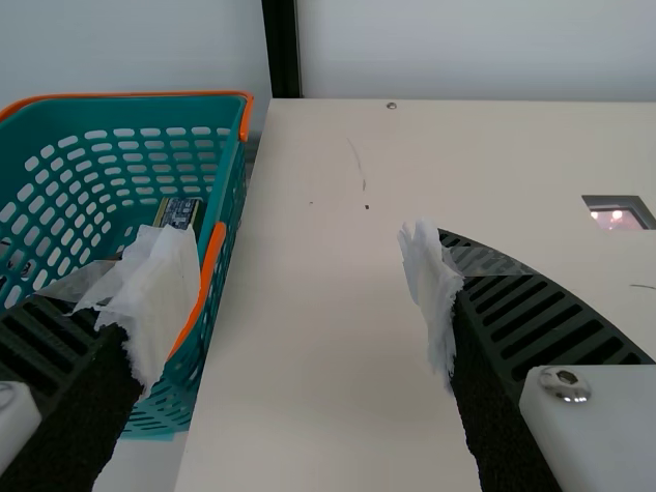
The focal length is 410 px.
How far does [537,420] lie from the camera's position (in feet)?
0.209

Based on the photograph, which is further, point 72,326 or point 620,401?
point 72,326

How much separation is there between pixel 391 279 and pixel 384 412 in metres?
0.119

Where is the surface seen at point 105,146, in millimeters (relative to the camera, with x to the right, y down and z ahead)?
(-300, -134, 539)

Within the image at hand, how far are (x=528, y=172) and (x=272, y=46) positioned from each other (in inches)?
14.06

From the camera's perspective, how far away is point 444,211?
418 mm

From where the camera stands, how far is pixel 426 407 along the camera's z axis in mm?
291

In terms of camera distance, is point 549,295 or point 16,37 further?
point 16,37

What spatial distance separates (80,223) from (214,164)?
0.619 feet

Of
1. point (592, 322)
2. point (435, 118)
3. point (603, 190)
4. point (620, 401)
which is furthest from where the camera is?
point (435, 118)

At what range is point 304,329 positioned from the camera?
0.333 m

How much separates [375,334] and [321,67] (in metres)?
0.424

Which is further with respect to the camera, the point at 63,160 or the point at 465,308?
the point at 63,160

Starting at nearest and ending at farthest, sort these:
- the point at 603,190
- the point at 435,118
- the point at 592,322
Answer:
the point at 592,322 → the point at 603,190 → the point at 435,118

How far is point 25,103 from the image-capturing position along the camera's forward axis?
18.10 inches

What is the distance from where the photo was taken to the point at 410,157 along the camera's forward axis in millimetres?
477

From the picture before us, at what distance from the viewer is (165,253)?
0.108 m

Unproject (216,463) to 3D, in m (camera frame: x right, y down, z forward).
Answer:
(-0.074, 0.144, 0.268)

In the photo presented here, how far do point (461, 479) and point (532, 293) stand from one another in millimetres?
224

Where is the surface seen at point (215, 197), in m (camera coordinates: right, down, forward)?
(-0.095, -0.041, 0.340)

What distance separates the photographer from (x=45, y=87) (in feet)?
2.046

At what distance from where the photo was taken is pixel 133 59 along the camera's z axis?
0.587 metres

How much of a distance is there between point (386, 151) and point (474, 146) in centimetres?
10.9
